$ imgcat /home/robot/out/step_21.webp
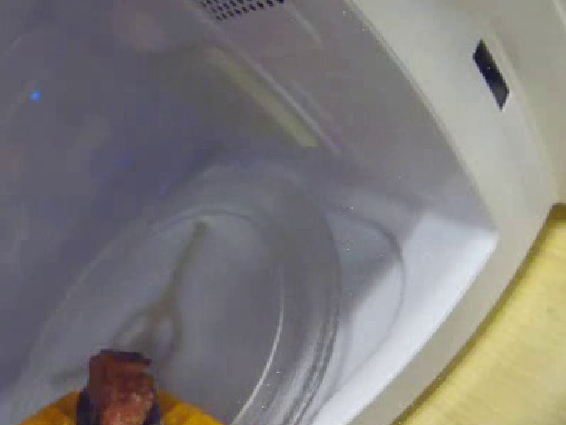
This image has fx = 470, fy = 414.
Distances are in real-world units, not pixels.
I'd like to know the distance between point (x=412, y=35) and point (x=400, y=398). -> Roughly 15.1 cm in a straight line.
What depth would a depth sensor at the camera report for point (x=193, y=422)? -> 11.5 cm, roughly.
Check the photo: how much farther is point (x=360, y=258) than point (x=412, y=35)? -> Estimated 9.6 cm.
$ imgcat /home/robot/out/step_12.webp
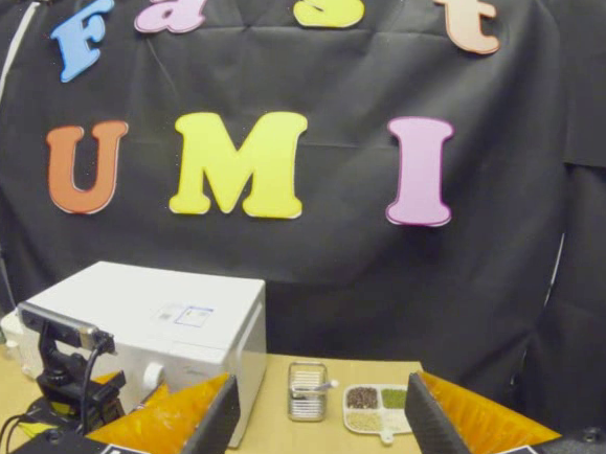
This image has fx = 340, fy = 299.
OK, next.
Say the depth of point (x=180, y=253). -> Estimated at 90.1 cm.
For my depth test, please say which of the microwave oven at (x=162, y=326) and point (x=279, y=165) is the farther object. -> Point (x=279, y=165) is the more distant one.
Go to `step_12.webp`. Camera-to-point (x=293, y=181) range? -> 85.3 cm or so.
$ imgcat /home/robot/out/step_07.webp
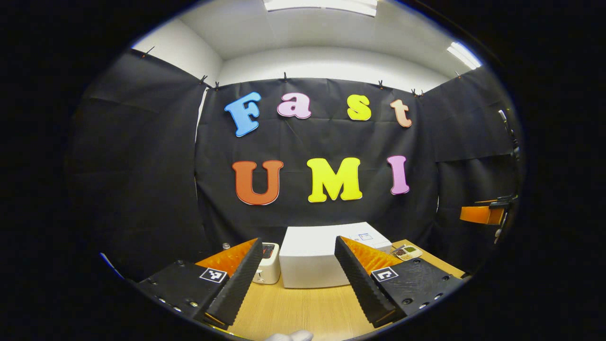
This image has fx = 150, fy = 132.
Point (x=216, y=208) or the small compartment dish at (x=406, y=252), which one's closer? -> That's the small compartment dish at (x=406, y=252).
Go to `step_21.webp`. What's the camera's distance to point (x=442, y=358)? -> Somewhere near 18.0 cm.
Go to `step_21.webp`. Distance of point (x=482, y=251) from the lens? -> The camera is 17.3 cm from point (x=482, y=251).
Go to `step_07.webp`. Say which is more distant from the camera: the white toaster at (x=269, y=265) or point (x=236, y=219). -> Point (x=236, y=219) is the more distant one.
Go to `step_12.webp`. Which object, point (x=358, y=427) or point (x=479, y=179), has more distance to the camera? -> The more distant is point (x=479, y=179).
